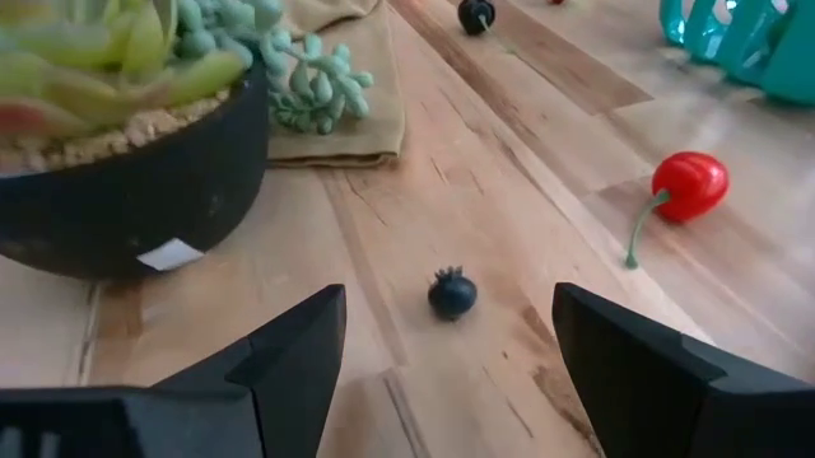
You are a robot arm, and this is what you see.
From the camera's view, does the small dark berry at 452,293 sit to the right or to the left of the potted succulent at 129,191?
right
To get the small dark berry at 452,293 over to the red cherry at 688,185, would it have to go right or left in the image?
right
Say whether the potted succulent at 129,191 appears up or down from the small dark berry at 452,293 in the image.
up
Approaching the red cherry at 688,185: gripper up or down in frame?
up
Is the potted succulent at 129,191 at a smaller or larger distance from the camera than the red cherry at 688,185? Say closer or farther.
closer
